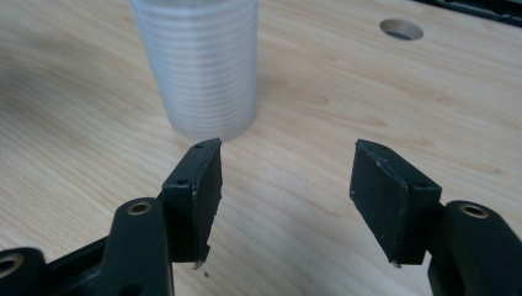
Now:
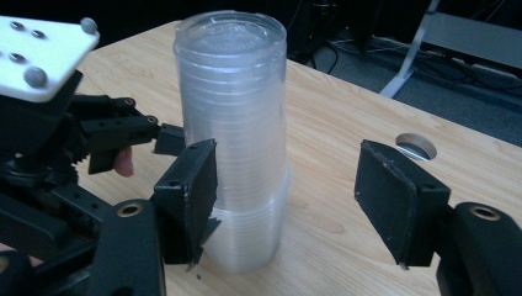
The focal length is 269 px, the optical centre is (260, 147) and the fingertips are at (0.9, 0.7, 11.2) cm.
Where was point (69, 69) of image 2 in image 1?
out of view
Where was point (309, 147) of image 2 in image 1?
[285, 33]
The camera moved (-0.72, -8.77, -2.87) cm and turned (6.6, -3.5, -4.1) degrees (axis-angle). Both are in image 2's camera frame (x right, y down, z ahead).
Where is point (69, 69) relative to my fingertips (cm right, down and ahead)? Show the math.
In image 1: out of view, so can't triangulate
Depth by eye ≈ 10.7 cm
Right of the camera = (x - centre x) * depth / focal length = (69 - 260) * 10.7 / 269 = -7.6 cm
Down from the camera = (y - centre y) * depth / focal length = (69 - 147) * 10.7 / 269 = -3.1 cm
Offset = (right, down, depth) - fingertips = (-7.6, -3.1, 10.7) - (0.9, 0.7, 11.2) = (-8.5, -3.8, -0.5) cm
Between the fingers? no
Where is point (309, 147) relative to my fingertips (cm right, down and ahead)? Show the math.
In image 1: (285, 33)
Lens distortion: small
Without the rotation = (285, 33) rotated by (-6.6, 3.5, 4.1) degrees = (307, 70)
Disparity in y = 70 - 147 = -77 px
Pixels from centre = 70 - 147 = -77 px
Depth = (focal length * move down - pixels from centre * move ahead) / disparity = (269 * (-8.77) - (-77) * (-2.87)) / (-77) = (-2359.13 - 220.99) / (-77) = -2580.12 / (-77) = 33.5 cm
Right of the camera = (x - centre x) * depth / focal length = (309 - 260) * 33.5 / 269 = 6.1 cm
Down from the camera = (y - centre y) * depth / focal length = (147 - 147) * 33.5 / 269 = 0.0 cm
Offset = (right, down, depth) - fingertips = (6.1, 0.0, 33.5) - (0.9, 0.7, 11.2) = (5.2, -0.7, 22.3) cm
Between the fingers? no
